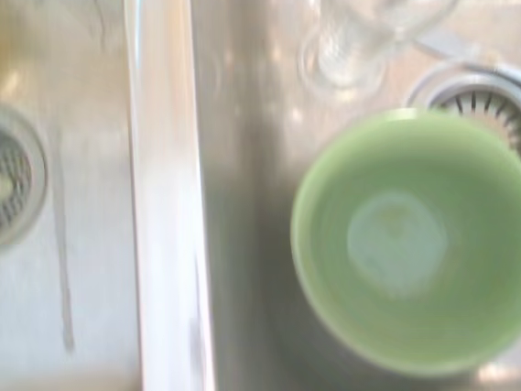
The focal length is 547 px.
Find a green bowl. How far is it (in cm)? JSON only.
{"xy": [421, 245], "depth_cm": 40.7}
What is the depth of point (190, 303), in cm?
22.3
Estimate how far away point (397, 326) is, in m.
0.36
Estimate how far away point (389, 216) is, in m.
0.41
